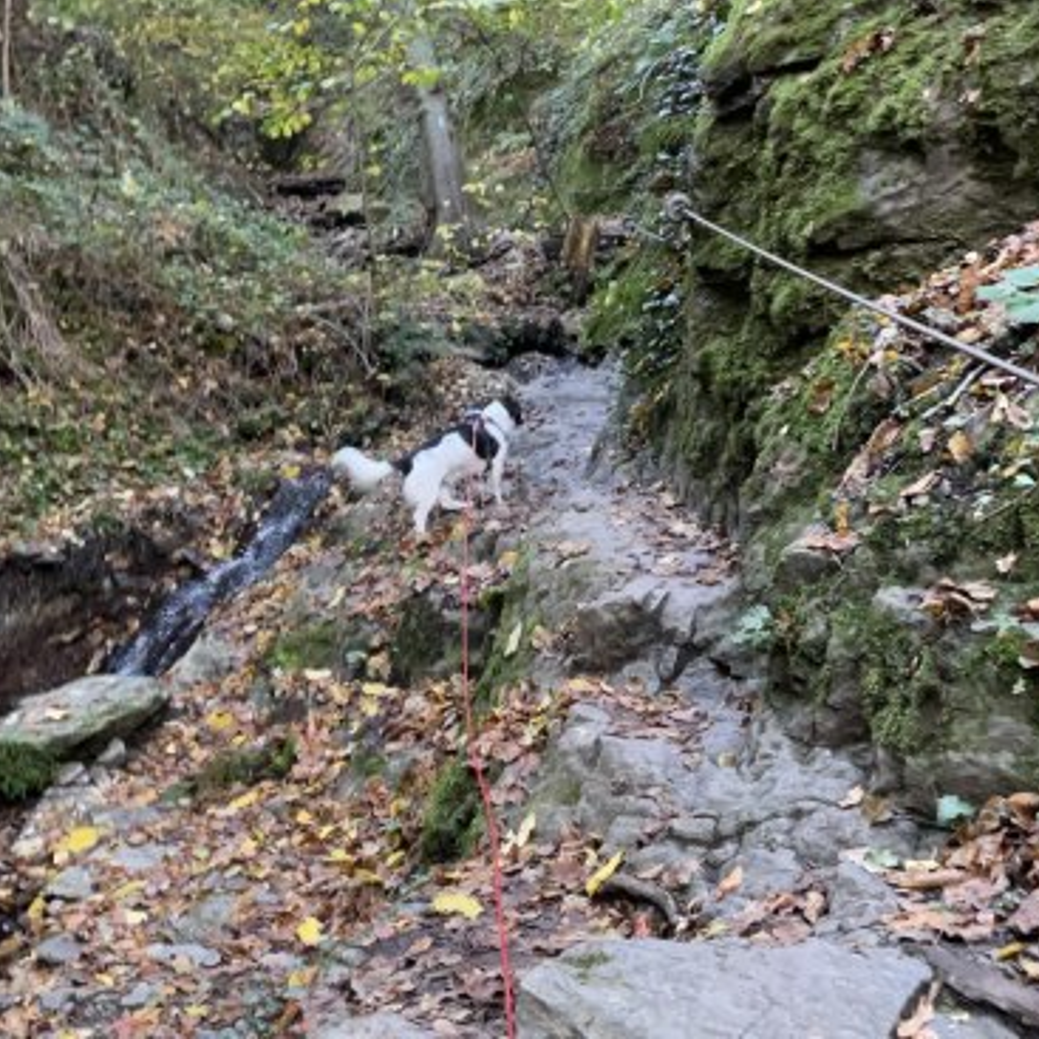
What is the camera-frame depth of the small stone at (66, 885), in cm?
568.0
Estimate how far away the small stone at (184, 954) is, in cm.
490.2
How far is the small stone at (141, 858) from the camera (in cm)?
586.3
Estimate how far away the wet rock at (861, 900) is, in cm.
298.0
